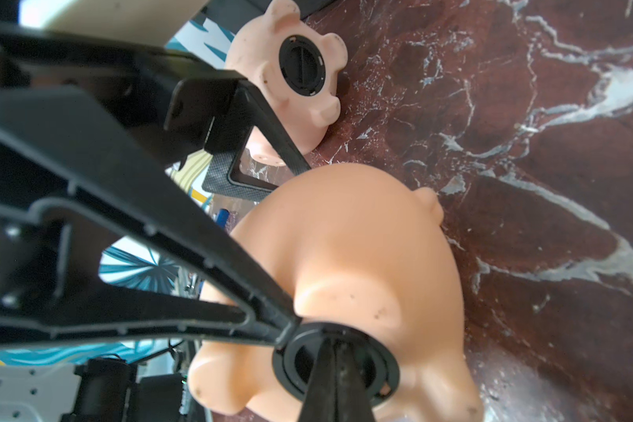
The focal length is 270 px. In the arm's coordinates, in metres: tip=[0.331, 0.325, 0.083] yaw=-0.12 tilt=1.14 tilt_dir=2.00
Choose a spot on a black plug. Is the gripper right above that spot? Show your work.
Black plug: at (386, 372)
Going straight down, the gripper lands at: (334, 354)
Offset right in the picture: about 0.020 m
Offset up in the picture: about -0.004 m
Picture right, in the arm's axes = (cos(yaw), sin(yaw)) = (cos(-0.12), sin(-0.12)) = (0.993, -0.120)
Picture up, in the arm's axes = (-sin(yaw), cos(yaw)) = (0.120, 0.993)
Move = offset right * picture right + offset up * picture up = 0.020 * (0.993, -0.120) + (-0.004) * (0.120, 0.993) = (0.019, -0.006) m
Goal = tip + move = (0.331, 0.325) + (0.019, -0.006) = (0.350, 0.319) m
Distance to move = sqrt(0.019^2 + (-0.006)^2) = 0.01992 m
Lined up (within 0.02 m)? 0.01992 < 0.02, so yes
